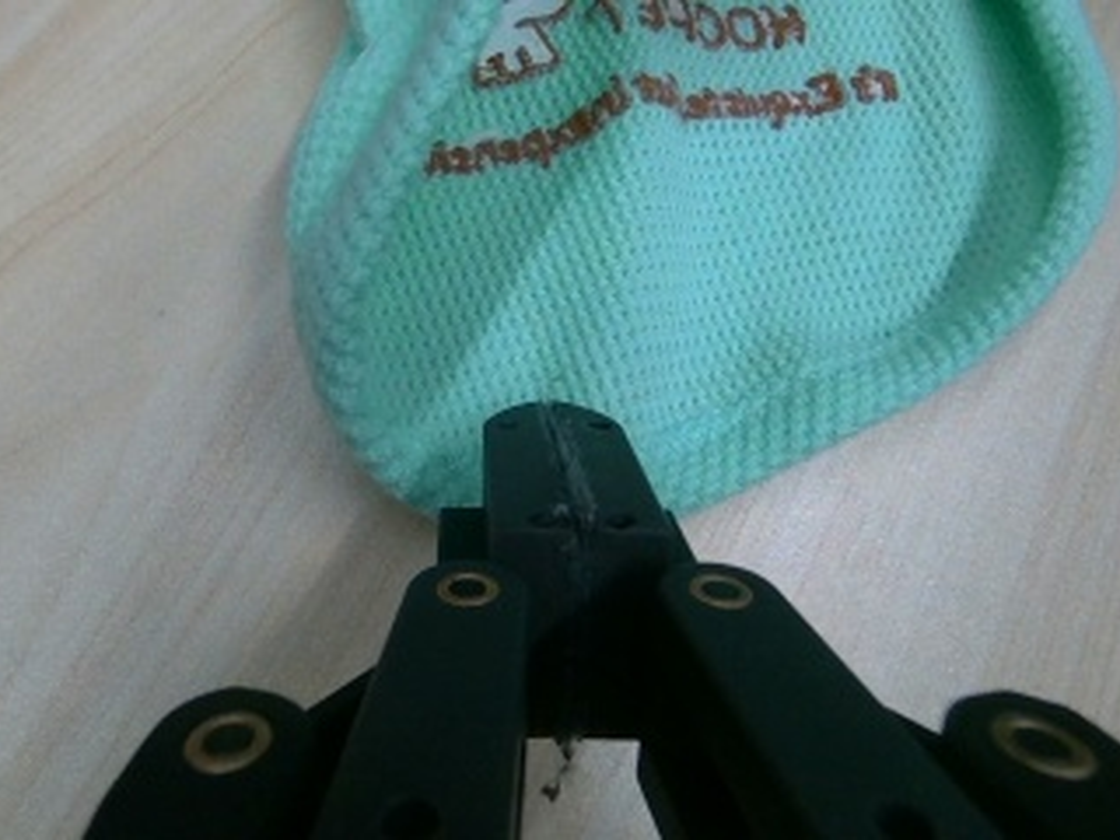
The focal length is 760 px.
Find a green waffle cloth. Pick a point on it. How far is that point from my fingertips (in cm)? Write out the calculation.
Where the fingertips would meet: pixel (544, 470), depth ~ 11.4 cm
Green waffle cloth: pixel (698, 218), depth ~ 10.7 cm
Ahead = object depth - fingertip depth = 10.7 - 11.4 = -0.7 cm
Right of the fingertips ~ 2.1 cm
Down from the fingertips ~ -3.6 cm
Distance = sqrt(ahead**2 + right**2 + down**2) = sqrt((-0.7)**2 + 2.1**2 + (-3.6)**2) = 4.2 cm
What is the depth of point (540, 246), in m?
0.100
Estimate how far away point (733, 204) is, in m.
0.109
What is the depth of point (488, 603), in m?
0.069
